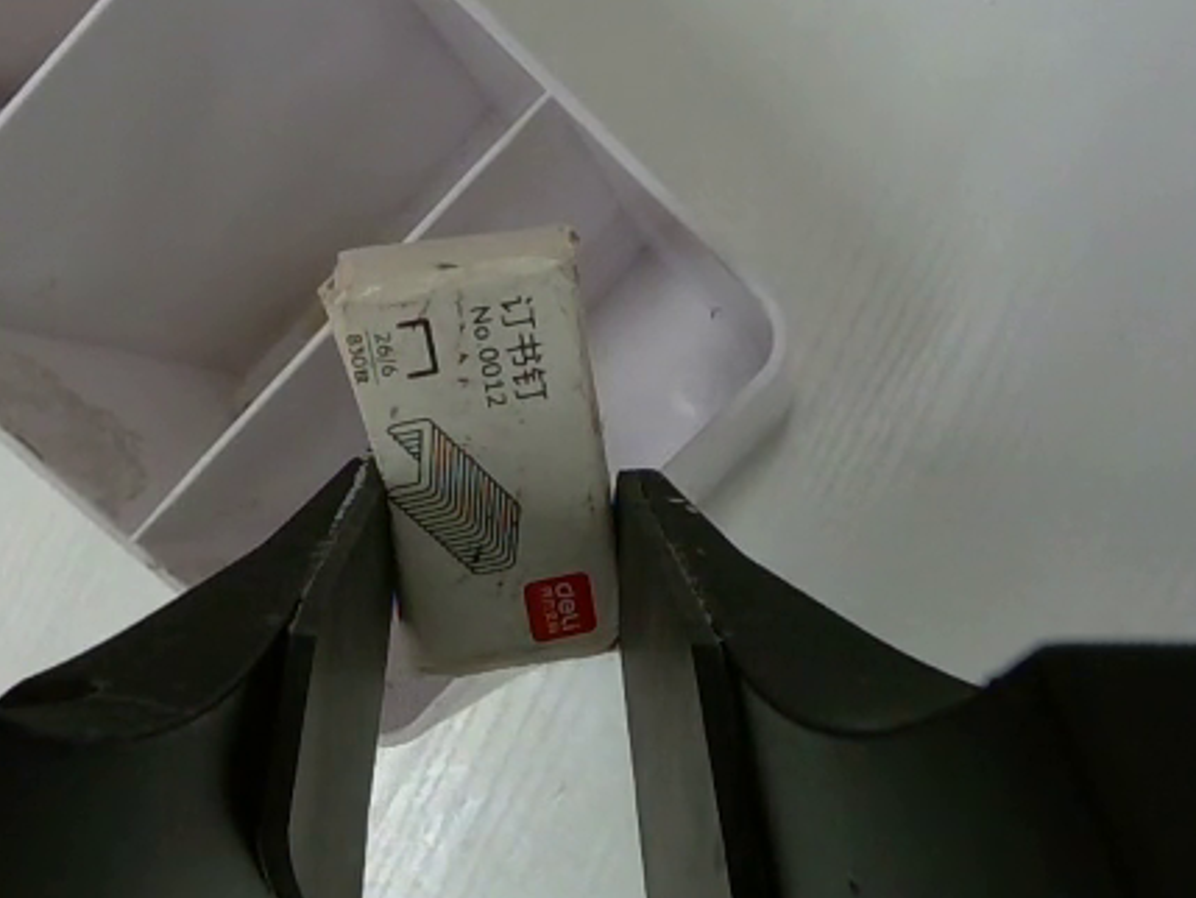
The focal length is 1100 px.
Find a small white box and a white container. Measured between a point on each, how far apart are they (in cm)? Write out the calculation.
Small white box: pixel (461, 336), depth ≈ 12.6 cm
White container: pixel (280, 93), depth ≈ 19.3 cm
Difference across the image ≈ 5.5 cm
Depth difference = 19.3 - 12.6 = 6.7 cm
Straight-line distance = √(difference across the image² + depth difference²) = √(5.5² + 6.7²) = 8.7 cm
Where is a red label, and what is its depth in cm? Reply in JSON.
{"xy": [558, 606], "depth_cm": 13.7}
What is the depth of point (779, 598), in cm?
9.6
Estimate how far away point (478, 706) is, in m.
0.24
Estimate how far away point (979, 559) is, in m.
0.21
